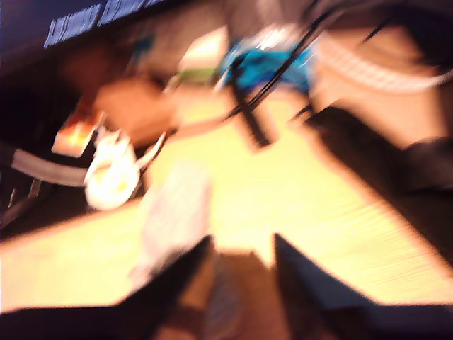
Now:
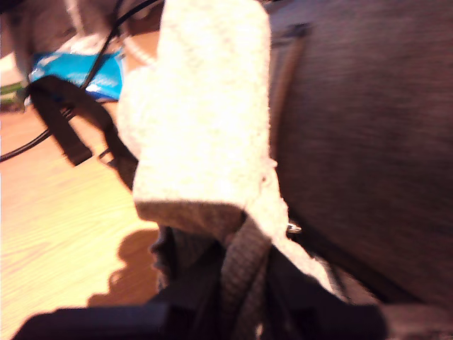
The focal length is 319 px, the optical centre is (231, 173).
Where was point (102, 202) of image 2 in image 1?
[279, 193]
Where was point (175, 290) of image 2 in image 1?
on the gripper
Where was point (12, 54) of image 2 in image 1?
[223, 28]
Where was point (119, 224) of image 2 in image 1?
[296, 221]
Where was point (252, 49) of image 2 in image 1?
out of view
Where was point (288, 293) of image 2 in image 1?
on the gripper
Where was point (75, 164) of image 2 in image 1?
[255, 148]
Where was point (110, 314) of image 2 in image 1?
on the gripper
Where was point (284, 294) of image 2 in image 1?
on the gripper
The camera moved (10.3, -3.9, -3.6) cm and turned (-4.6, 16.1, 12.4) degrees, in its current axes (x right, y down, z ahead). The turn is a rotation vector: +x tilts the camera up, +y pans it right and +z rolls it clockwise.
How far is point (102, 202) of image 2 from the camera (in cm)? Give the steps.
Same point in image 1: (279, 193)
Lens distortion: small
Corrected for the turn = (279, 193) rotated by (4.6, -16.1, -12.4) degrees = (190, 166)
Disparity in x = 190 - 102 = 88 px
Pixels from centre = 190 - 231 = -41 px
Depth = (focal length * move right - pixels from centre * move ahead) / disparity = (319 * 10.3 - (-41) * (-3.6)) / 88 = (3285.7 - 147.6) / 88 = 3138.1 / 88 = 35.7 cm
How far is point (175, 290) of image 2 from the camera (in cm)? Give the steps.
Same point in image 1: it moves with the camera, so can't triangulate
Depth by eye ~ 8.7 cm
